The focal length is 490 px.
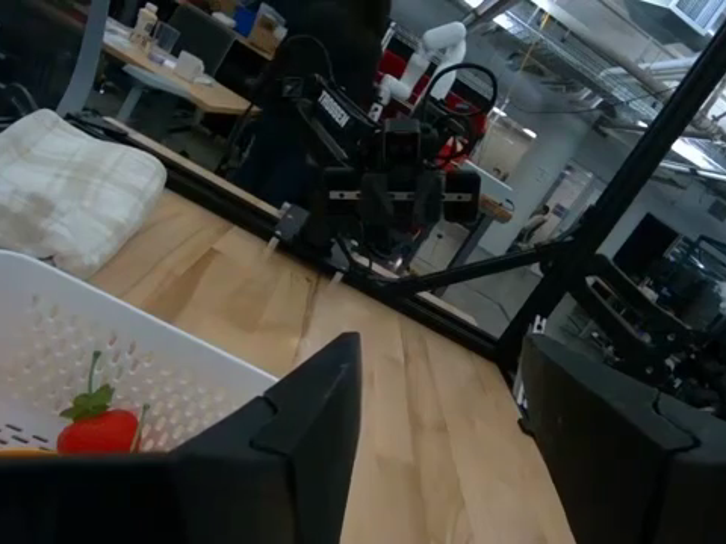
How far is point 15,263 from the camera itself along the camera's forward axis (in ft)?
0.88

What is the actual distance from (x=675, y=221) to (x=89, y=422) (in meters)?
5.17

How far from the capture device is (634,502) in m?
0.06

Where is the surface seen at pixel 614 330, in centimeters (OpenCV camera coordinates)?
(45.5, 10.5, 84.7)

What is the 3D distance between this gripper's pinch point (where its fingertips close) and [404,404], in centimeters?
44.4

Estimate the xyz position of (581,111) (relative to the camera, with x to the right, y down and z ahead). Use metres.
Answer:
(2.088, -1.538, 4.521)

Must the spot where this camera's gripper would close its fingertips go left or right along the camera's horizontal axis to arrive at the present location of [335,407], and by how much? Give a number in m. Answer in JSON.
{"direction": "left", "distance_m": 0.023}

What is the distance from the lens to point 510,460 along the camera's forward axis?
1.800 ft

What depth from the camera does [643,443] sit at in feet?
0.20

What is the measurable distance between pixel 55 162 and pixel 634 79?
5.03 meters

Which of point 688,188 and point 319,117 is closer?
point 319,117

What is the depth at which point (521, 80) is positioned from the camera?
4.61 meters

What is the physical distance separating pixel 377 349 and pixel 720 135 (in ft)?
16.45

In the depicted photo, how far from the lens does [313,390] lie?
0.255 ft

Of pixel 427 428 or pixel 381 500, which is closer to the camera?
pixel 381 500

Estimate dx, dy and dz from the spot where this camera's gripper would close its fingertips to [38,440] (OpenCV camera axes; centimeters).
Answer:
(-19.5, 7.2, 17.0)

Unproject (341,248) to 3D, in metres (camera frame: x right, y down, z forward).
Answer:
(-0.033, -0.037, 0.788)

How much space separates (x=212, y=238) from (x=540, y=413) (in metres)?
0.61

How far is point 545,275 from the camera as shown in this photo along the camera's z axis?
793 mm

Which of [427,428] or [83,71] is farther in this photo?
[83,71]

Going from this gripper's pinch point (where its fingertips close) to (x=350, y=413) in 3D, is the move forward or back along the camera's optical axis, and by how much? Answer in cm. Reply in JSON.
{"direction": "back", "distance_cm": 1.9}

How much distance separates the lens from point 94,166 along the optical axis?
521 millimetres

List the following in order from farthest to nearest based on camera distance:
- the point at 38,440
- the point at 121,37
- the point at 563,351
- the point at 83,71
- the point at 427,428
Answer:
the point at 121,37 > the point at 83,71 > the point at 427,428 > the point at 38,440 > the point at 563,351

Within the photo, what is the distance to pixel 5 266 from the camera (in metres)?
0.26

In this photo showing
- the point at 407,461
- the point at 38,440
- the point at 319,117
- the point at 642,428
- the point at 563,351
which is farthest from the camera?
the point at 319,117

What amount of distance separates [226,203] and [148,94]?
4.679ft

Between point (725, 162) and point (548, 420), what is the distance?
541.2 cm
